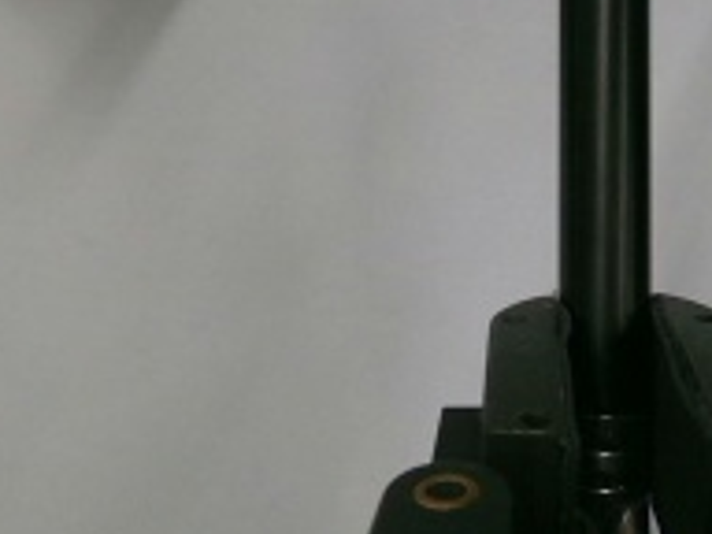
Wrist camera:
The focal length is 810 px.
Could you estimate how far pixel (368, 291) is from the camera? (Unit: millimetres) 203 mm
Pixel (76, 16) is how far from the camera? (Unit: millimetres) 242 mm
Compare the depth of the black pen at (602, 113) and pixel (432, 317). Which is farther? pixel (432, 317)
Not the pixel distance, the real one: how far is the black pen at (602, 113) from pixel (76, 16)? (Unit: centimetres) 19.3 cm
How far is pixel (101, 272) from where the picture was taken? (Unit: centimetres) 21.9 cm
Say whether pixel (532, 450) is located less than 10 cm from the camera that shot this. yes
